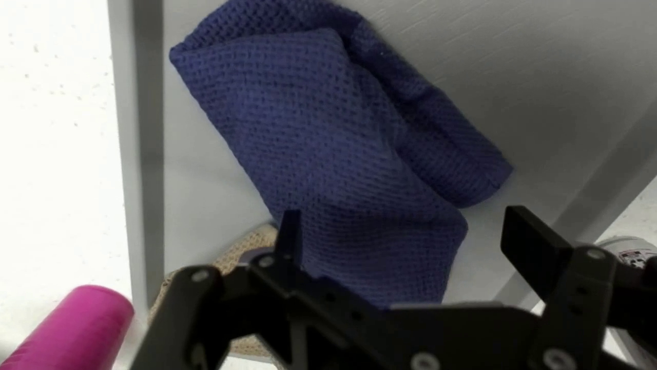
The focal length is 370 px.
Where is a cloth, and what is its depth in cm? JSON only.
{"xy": [361, 152], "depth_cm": 15.9}
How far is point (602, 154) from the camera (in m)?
0.225
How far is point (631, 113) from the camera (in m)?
0.210
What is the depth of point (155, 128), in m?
0.226
